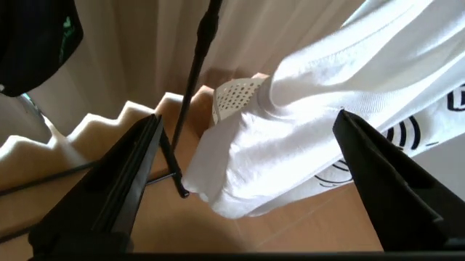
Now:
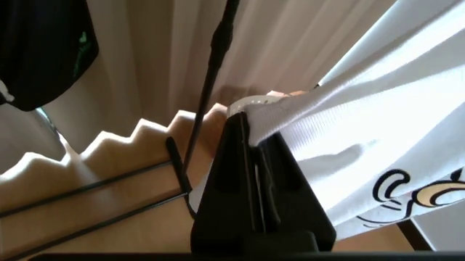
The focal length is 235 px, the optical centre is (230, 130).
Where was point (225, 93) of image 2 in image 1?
[212, 75]
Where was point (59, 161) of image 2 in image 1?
[46, 143]
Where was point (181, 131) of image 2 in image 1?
[168, 113]
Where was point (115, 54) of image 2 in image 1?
[100, 37]
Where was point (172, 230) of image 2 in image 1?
[161, 209]
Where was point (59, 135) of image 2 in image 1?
[44, 118]
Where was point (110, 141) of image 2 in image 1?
[97, 123]
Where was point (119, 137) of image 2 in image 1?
[105, 119]
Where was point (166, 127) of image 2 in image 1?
[153, 109]
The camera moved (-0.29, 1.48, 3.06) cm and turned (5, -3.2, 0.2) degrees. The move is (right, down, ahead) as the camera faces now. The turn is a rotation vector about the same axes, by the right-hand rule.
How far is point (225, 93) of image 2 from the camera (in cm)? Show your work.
Same point in image 1: (212, 75)
Lens distortion: small
With the camera's turn undone = (212, 75) rotated by (-5, 3.2, -0.2) degrees = (225, 96)
Disparity in y = 96 - 93 = 3 px, too small to triangulate
Estimated depth ≈ 111.1 cm
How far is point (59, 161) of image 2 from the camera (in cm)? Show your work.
Same point in image 1: (46, 143)
Lens distortion: small
With the camera's turn undone = (46, 143) rotated by (-5, 3.2, -0.2) degrees = (65, 163)
Disparity in x = 65 - 59 = 6 px, too small to triangulate
Estimated depth ≈ 96.2 cm
